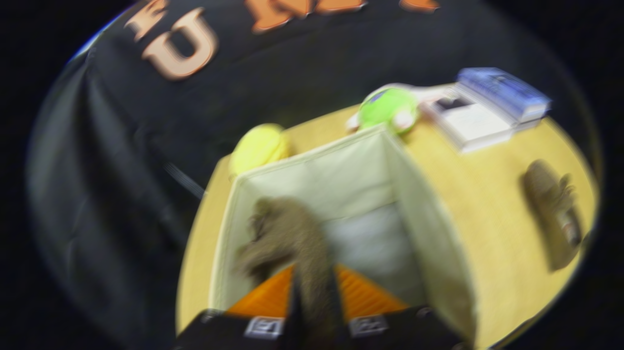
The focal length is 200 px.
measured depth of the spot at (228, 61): 52.1 centimeters.
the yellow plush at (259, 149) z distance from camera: 43.7 centimeters.
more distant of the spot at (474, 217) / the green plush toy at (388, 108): The green plush toy at (388, 108).
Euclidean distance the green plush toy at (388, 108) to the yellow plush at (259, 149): 29.3 centimeters.
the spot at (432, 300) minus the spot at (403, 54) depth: -35.3 centimeters.
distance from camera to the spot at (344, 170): 23.1 centimeters.
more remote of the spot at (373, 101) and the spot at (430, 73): The spot at (430, 73).
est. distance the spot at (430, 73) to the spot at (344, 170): 66.3 centimeters.
